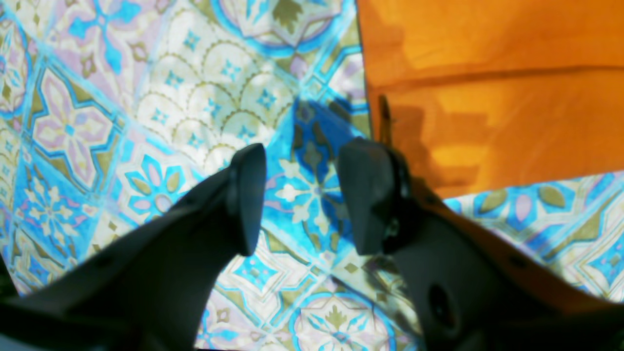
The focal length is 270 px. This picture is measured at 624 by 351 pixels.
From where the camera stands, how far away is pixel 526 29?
12.9cm

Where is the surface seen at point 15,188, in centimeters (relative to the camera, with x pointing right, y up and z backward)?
(-30.0, -1.1, -25.7)

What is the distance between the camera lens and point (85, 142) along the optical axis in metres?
0.22

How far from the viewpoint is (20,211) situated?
26.8cm

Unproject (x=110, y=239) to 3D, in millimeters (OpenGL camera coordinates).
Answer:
(-194, -57, -247)

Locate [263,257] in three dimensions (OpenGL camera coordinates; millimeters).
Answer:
(-43, -64, -214)

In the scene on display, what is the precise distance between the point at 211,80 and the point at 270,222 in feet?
0.35

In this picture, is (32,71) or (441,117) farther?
(32,71)

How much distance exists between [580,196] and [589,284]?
0.204ft

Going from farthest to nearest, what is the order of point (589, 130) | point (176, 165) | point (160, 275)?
1. point (176, 165)
2. point (589, 130)
3. point (160, 275)

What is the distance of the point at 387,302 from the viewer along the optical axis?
0.20 m

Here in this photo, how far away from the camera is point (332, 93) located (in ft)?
0.53

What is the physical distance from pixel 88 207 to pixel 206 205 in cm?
23.8

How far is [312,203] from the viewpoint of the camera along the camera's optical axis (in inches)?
7.44

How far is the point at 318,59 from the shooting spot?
155 mm

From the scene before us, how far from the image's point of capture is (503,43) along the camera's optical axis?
0.13 metres

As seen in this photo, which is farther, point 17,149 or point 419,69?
point 17,149

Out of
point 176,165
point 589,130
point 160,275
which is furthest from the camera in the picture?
point 176,165

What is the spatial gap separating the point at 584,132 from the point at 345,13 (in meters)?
0.14

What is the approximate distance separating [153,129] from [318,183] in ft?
0.43

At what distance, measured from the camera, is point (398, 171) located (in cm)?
8.5

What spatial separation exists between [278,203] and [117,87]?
0.14 meters

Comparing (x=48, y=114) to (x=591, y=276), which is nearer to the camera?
(x=591, y=276)
